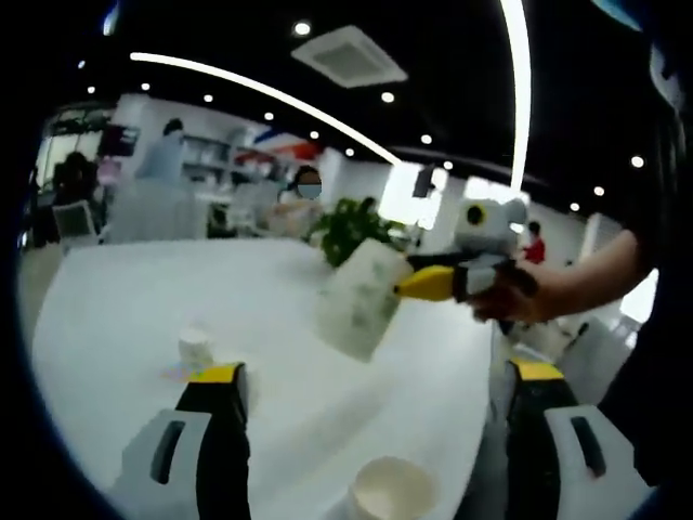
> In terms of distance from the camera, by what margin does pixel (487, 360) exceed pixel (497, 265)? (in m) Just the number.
0.353
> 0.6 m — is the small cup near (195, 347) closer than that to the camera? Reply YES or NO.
YES.
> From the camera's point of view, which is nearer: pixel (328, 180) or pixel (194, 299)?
pixel (194, 299)
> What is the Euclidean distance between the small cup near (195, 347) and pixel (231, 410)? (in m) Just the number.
0.257
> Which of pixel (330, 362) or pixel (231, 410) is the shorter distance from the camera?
pixel (231, 410)
